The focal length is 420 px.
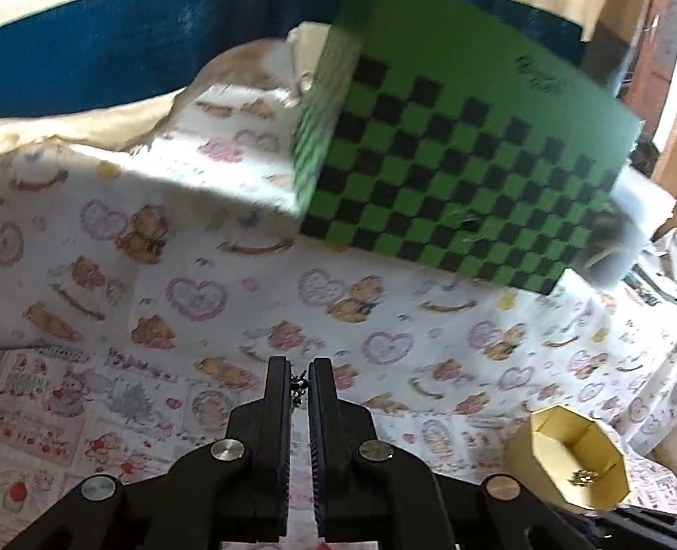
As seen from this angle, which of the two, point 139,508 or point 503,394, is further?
point 503,394

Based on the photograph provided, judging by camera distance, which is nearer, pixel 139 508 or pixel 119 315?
pixel 139 508

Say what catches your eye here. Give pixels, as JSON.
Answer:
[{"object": "thin dark chain", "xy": [297, 390]}]

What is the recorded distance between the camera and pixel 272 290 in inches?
9.52

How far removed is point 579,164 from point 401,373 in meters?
0.192

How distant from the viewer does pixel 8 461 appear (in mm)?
163

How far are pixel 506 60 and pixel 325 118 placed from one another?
0.306 ft

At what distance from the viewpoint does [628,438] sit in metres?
0.400

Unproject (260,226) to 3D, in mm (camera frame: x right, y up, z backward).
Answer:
(-42, 26, -219)

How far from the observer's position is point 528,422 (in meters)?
0.304

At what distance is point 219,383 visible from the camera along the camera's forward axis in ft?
0.915

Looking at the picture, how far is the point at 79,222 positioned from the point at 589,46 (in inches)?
14.02

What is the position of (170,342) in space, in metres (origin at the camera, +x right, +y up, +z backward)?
(-0.109, -0.045, -0.253)

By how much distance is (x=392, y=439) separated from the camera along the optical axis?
0.954 feet

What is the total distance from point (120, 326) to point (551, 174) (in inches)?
10.82

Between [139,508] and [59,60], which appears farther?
[59,60]

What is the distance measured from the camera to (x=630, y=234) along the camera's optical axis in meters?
0.285

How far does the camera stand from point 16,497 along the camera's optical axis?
0.149 metres
